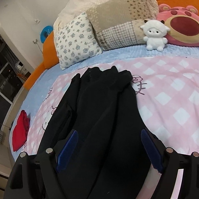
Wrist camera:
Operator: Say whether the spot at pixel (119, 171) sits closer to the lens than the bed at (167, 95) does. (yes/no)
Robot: yes
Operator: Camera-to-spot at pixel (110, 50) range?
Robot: I'd say 61.2 cm.
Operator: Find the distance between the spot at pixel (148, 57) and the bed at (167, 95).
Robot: It comes to 24.4 cm.
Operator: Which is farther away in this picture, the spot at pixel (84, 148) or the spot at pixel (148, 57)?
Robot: Farther: the spot at pixel (148, 57)
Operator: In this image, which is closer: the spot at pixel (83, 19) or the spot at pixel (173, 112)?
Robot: The spot at pixel (173, 112), by the look of it.
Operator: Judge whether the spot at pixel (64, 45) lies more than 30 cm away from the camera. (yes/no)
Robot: yes
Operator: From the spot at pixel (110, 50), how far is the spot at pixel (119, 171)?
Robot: Best guess: 65.8 cm.
